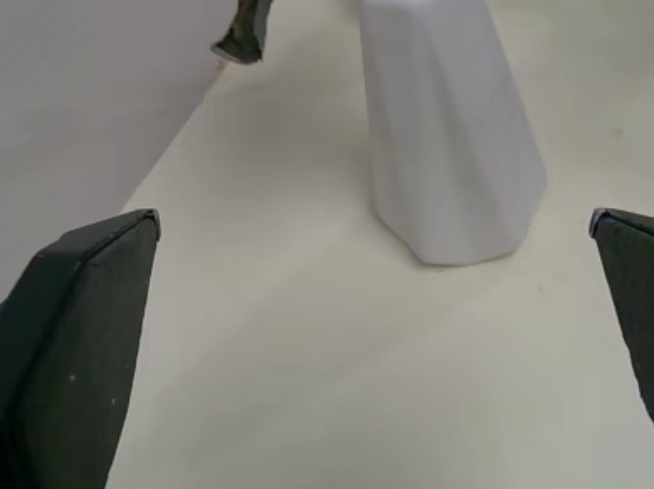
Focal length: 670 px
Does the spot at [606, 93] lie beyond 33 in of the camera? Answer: no
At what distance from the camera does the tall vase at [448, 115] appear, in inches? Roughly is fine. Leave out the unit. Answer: 9
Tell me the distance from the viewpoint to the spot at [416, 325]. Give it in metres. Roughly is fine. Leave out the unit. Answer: 0.30
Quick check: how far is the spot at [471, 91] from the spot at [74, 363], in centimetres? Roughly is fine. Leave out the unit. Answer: 20
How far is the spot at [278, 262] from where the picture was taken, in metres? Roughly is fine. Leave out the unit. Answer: 0.34
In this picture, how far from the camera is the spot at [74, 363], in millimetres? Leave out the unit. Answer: 70
